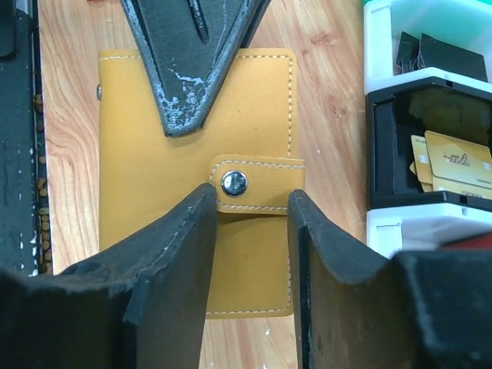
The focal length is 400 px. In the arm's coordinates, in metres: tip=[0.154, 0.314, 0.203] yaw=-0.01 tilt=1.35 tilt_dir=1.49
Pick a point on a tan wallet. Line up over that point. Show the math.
Tan wallet: at (154, 166)
Spot straight below the gripper: (251, 194)
Error right in the image ~ -0.036 m
Error up in the image ~ 0.010 m
Image right, in the arm's axes = (cos(yaw), sin(yaw)) = (cos(-0.01), sin(-0.01)) = (1.000, -0.010)
Image up, in the arm's axes = (-sin(yaw), cos(yaw)) = (0.010, 1.000)
Move = error right * image right + error up * image up = -0.036 * (1.000, -0.010) + 0.010 * (0.010, 1.000) = (-0.036, 0.010) m
New position = tip + move = (0.154, 0.314) + (-0.036, 0.010) = (0.118, 0.324) m
Length of the move = sqrt((-0.036)**2 + 0.010**2) = 0.037 m
Lined up to begin with (within 0.02 m)? 0.037 >= 0.02, so no
